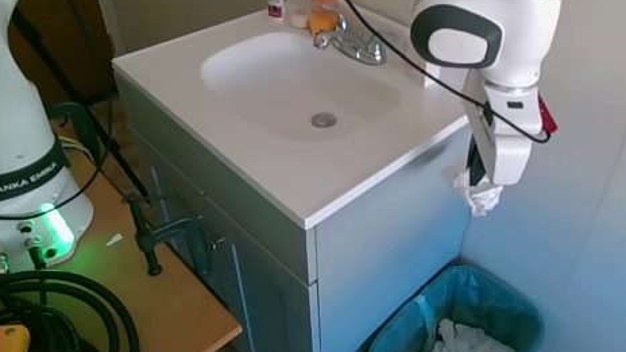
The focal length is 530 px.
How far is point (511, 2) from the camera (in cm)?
60.5
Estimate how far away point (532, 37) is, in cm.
62.3
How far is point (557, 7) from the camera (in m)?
0.614
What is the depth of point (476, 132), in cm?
76.0
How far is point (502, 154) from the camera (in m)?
0.668
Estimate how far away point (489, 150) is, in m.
0.706
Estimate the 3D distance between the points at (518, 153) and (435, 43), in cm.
17.6
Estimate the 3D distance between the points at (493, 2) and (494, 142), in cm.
17.3
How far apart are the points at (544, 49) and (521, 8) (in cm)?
6.7
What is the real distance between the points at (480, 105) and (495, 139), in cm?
5.2
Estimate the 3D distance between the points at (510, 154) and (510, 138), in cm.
2.1
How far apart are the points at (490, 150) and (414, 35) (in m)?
0.187
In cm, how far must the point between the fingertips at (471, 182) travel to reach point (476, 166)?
5.4
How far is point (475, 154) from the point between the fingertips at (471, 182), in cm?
6.9
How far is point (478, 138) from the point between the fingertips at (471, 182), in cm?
11.1
